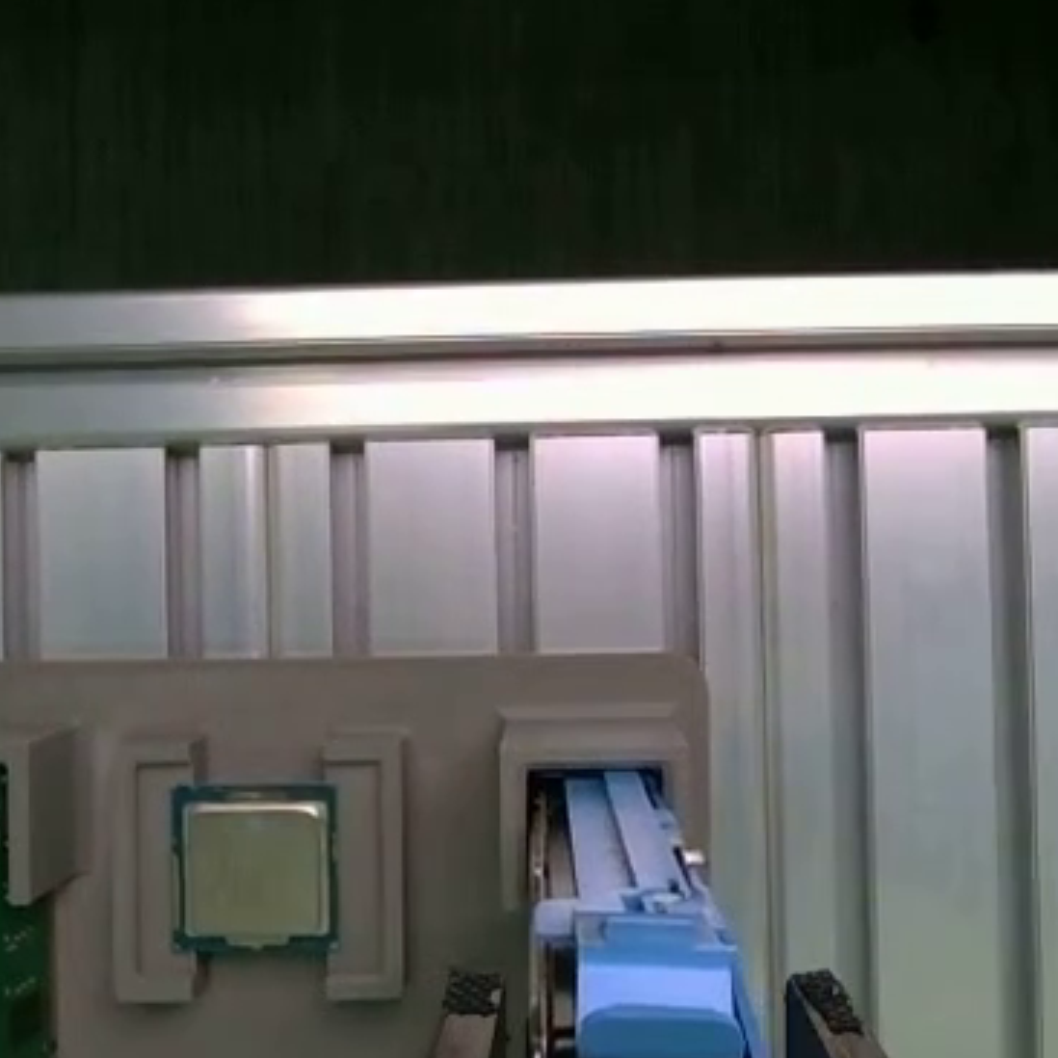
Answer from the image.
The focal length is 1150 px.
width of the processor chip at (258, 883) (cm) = 3
